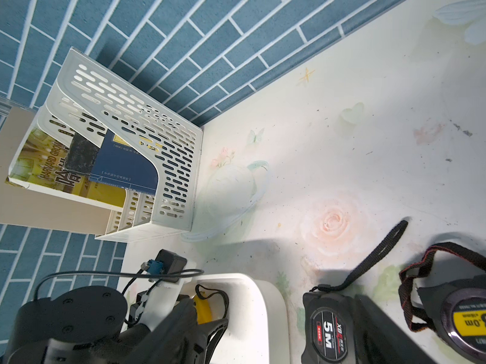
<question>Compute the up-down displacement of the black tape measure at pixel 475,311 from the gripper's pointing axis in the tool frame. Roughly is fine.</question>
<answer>6 centimetres down.</answer>
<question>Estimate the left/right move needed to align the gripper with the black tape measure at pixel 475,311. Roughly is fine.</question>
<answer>16 centimetres right.</answer>
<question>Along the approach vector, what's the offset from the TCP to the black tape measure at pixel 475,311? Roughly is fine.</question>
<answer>4 centimetres.</answer>
